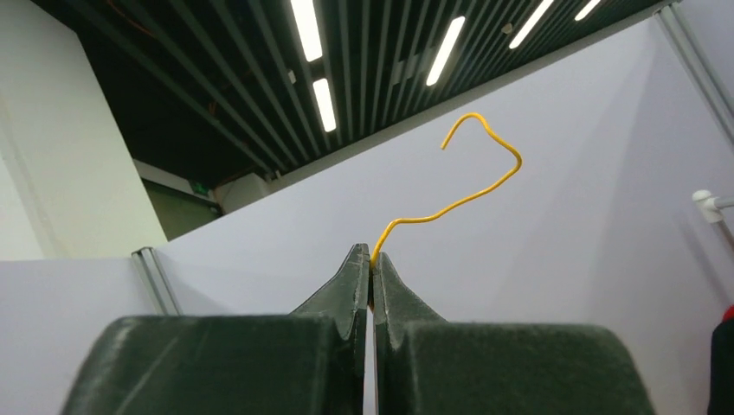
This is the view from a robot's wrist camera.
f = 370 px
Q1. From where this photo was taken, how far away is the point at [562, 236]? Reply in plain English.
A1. It's about 77.8 cm away.

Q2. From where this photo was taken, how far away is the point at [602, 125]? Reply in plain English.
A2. It's about 80.5 cm away.

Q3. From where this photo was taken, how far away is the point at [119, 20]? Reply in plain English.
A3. It's about 159.9 cm away.

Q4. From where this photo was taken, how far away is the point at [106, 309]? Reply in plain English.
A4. It's about 62.0 cm away.

